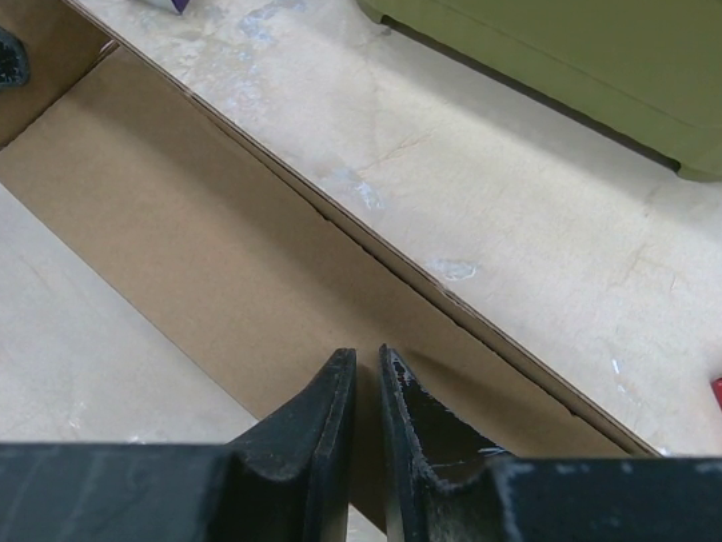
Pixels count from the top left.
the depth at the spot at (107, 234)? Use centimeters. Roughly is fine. 16cm
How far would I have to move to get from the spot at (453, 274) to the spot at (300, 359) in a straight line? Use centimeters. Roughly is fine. 21cm
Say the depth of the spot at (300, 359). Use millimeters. 149mm
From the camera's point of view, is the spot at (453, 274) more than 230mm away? yes
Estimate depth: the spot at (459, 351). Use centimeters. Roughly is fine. 15cm
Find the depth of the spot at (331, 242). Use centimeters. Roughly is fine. 16cm
